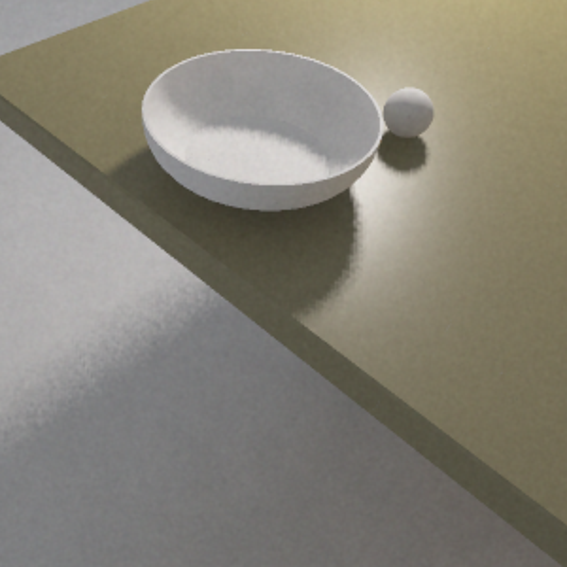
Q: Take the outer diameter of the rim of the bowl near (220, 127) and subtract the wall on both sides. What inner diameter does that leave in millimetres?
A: 169 millimetres
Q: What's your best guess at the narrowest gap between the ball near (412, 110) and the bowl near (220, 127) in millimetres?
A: 31 millimetres
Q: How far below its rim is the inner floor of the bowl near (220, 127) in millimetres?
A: 43 millimetres
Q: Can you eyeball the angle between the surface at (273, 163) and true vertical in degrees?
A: 90 deg
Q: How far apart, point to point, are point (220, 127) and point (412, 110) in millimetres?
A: 151 millimetres
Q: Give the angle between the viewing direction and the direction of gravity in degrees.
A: 44 deg
